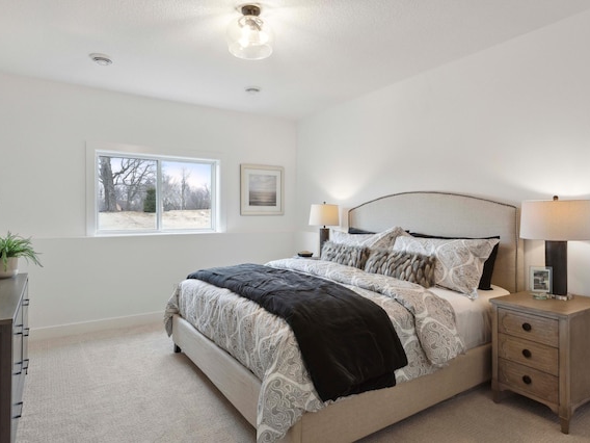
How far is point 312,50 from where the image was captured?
2.96 metres

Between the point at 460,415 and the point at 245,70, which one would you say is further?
the point at 245,70

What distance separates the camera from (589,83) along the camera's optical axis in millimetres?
2459

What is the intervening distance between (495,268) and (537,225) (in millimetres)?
680

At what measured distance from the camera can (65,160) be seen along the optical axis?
3.67 meters

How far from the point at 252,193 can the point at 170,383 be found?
275 cm

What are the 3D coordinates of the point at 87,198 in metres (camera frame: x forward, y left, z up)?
(3.80, 2.17, 0.24)

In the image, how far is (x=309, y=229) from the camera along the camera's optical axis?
5046 millimetres

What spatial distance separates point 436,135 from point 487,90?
1.78 feet

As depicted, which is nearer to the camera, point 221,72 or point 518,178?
point 518,178

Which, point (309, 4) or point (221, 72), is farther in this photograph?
point (221, 72)

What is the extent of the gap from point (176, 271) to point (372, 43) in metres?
3.11

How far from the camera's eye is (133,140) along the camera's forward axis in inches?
159

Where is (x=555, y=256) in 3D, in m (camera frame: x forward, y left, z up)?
(2.43, -1.68, -0.22)

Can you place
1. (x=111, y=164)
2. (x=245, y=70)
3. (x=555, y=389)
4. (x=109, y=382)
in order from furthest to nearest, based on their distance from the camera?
1. (x=111, y=164)
2. (x=245, y=70)
3. (x=109, y=382)
4. (x=555, y=389)

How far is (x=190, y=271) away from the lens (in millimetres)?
4341

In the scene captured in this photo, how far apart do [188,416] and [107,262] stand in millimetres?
2194

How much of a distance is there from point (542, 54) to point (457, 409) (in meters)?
2.50

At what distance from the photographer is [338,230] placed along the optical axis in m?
4.49

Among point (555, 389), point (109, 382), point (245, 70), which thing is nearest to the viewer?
point (555, 389)

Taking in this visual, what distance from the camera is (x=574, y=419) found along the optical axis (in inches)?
88.5

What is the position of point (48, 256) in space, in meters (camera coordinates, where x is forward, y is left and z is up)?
(3.49, 2.38, -0.34)

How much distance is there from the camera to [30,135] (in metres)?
3.50
